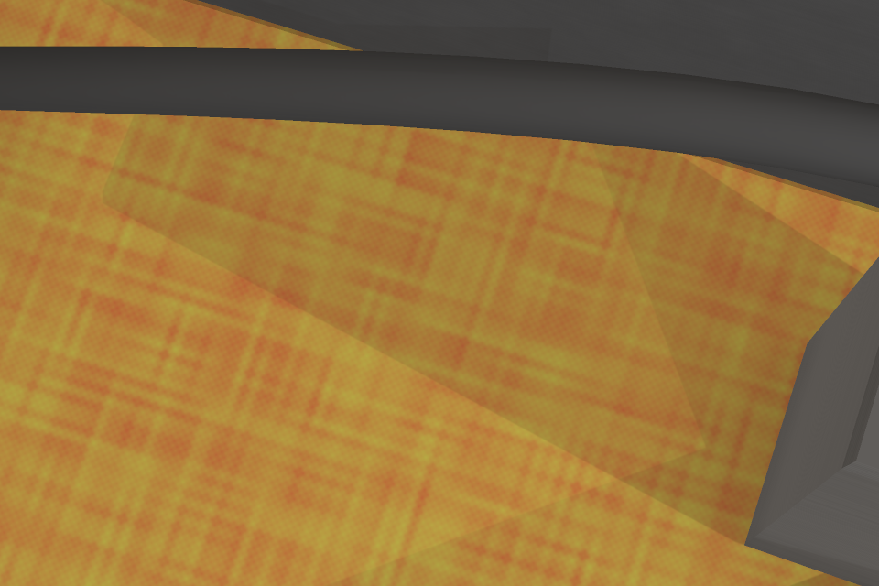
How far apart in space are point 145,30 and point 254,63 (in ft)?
0.622

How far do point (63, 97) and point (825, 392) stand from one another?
0.616 feet

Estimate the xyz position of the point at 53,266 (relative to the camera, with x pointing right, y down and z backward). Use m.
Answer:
(-0.107, -0.007, -0.527)

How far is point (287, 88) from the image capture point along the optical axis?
1.178ft

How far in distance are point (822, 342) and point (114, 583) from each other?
0.196 metres

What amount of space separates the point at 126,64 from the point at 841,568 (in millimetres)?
229

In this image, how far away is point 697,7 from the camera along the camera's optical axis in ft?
2.691

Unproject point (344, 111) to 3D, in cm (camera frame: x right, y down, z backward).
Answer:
(-1.8, -3.4, -35.5)

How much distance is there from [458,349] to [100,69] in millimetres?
167

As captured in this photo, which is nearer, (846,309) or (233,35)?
(846,309)

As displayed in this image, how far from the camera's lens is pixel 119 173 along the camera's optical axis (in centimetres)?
53.4

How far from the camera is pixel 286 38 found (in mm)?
543

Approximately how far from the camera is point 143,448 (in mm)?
514

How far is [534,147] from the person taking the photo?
1.755ft

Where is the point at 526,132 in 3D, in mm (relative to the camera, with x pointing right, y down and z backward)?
(16, -29, -341)

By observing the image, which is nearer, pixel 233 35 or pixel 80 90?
pixel 80 90

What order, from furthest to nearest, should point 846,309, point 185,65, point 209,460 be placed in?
point 209,460
point 846,309
point 185,65

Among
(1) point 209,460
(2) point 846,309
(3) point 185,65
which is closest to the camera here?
(3) point 185,65

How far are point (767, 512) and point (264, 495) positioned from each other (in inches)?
5.28

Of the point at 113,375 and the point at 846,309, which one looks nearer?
the point at 846,309

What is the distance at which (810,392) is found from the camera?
1.553ft

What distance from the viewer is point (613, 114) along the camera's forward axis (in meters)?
0.331

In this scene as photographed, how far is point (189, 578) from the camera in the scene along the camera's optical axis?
505 millimetres
